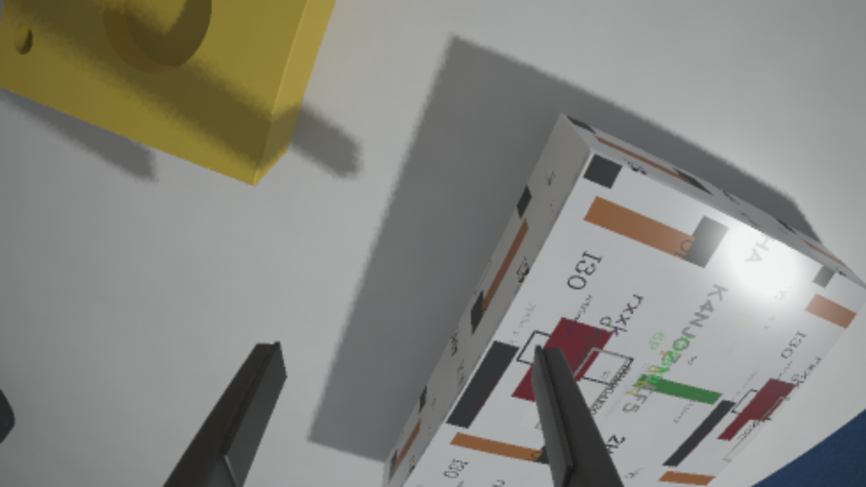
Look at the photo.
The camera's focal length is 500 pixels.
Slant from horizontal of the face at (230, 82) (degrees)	0
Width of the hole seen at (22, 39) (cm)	1.0
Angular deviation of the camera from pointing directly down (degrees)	29
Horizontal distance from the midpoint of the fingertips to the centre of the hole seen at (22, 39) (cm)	15.6
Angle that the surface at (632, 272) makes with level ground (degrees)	0
